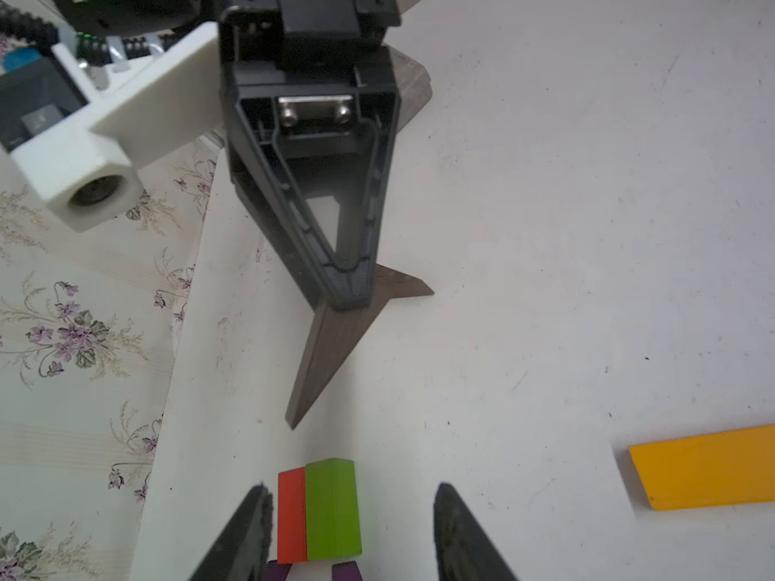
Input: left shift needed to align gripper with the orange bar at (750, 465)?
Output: no
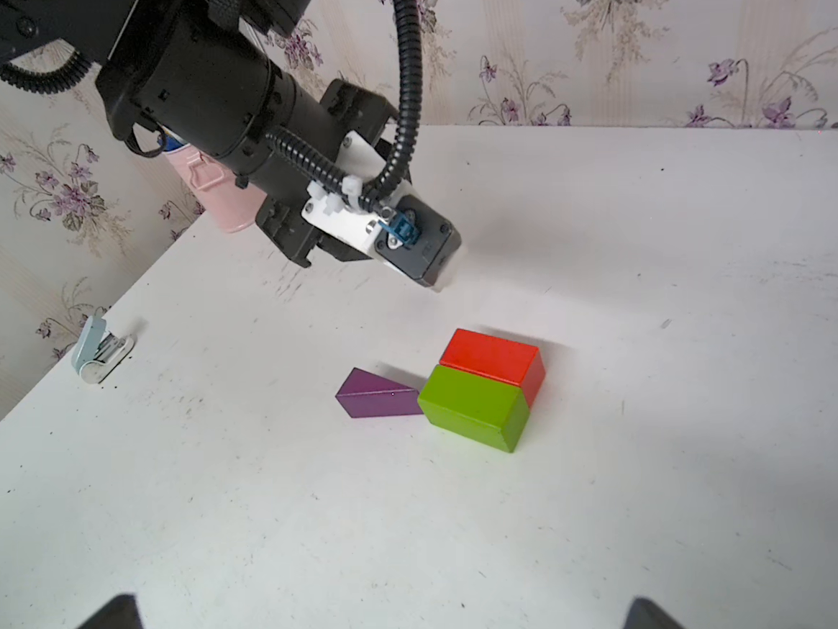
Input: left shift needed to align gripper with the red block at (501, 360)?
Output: no
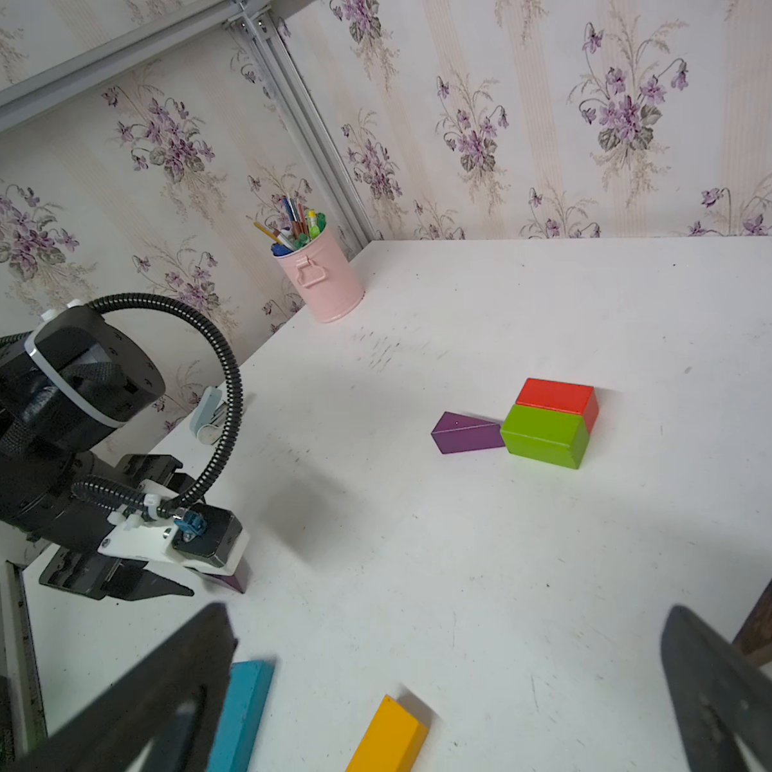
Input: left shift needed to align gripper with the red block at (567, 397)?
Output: no
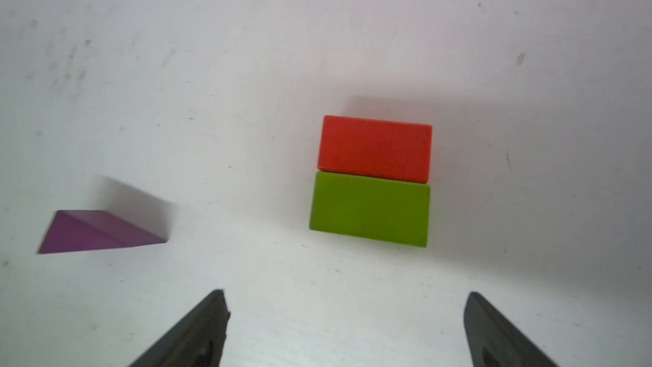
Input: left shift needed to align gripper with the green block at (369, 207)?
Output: no
